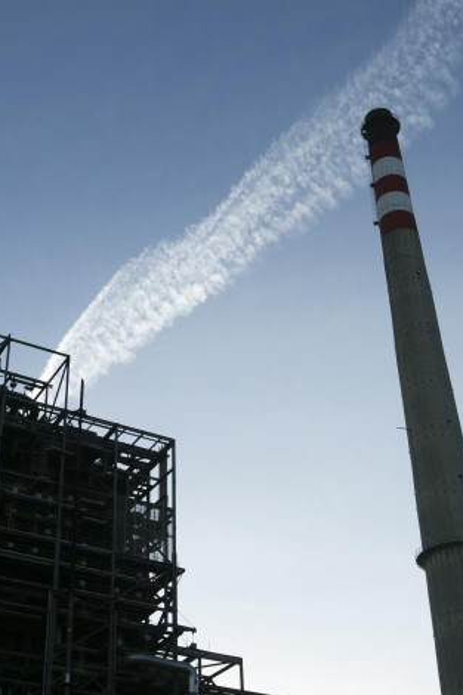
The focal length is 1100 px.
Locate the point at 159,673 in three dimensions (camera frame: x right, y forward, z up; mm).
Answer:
(-2935, 44177, -13224)

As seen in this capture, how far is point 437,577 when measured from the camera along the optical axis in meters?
48.7

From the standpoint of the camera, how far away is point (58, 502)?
1778 inches

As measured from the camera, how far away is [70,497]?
46982 millimetres

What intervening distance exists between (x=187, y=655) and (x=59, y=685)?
20.2ft

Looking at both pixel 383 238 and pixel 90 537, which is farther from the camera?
pixel 383 238

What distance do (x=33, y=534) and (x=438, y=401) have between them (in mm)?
20345

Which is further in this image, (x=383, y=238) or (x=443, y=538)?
(x=383, y=238)

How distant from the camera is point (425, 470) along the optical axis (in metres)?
51.2

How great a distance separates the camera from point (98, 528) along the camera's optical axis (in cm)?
4858

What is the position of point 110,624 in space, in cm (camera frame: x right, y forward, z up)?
(-485, 4357, -1111)

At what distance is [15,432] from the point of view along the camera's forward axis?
4758 cm

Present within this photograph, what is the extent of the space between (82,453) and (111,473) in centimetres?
164

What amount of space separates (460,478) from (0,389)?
21165 millimetres

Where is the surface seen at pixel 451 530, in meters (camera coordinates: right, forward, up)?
(9.75, 48.99, -8.13)

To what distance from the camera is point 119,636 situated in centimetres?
4579

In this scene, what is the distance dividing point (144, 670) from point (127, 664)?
1.00 m

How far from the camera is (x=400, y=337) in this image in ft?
181

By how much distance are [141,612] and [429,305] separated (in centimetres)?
2147

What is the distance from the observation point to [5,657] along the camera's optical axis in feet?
143
